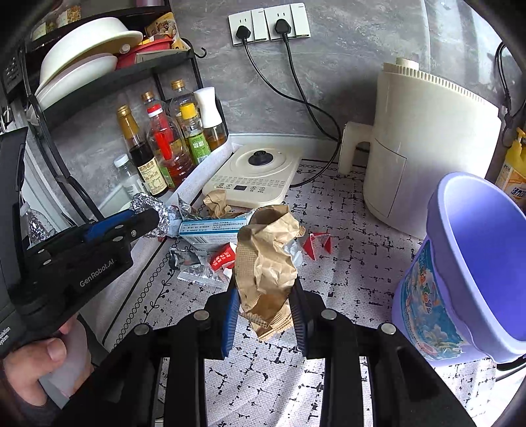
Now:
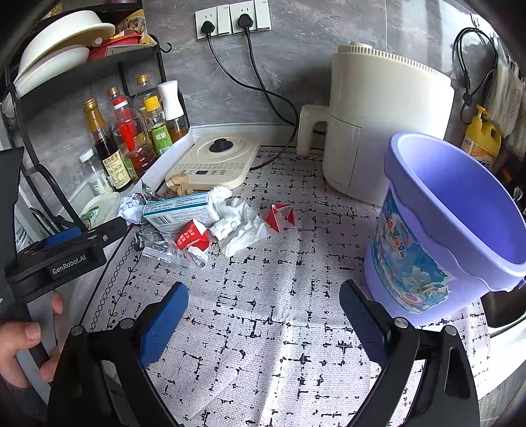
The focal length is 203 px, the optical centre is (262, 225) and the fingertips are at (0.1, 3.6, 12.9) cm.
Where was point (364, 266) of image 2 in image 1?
[392, 304]
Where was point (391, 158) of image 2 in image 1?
[435, 218]
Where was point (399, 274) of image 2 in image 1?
[421, 326]
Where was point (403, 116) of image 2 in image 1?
[448, 147]
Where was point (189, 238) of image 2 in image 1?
[225, 259]
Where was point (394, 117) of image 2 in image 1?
[439, 148]
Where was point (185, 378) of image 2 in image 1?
[208, 392]
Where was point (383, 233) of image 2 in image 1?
[414, 282]
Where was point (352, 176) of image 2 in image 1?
[392, 207]
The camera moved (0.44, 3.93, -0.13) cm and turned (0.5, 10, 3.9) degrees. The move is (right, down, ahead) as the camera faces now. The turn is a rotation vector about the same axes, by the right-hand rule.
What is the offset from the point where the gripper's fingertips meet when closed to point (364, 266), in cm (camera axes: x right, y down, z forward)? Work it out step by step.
In image 1: (392, 304)
Lens distortion: too large to triangulate
Depth by eye ≈ 22.8 cm
Right of the camera ≈ 12.8 cm
Down from the camera ≈ 5.2 cm
From the fingertips = (right, down, depth) - fingertips = (12.8, 5.2, 22.8) - (0.1, 3.6, 12.9) = (12.7, 1.6, 9.9) cm
Between the fingers? no
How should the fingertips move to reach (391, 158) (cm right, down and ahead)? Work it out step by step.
In image 1: (435, 218)
Lens distortion: too large to triangulate
Depth by eye ≈ 12.9 cm
Right of the camera ≈ 10.1 cm
Down from the camera ≈ -5.2 cm
From the fingertips = (right, down, depth) - fingertips = (10.1, -5.2, 12.9) - (0.1, 3.6, 12.9) = (10.0, -8.8, 0.0) cm
Between the fingers? no
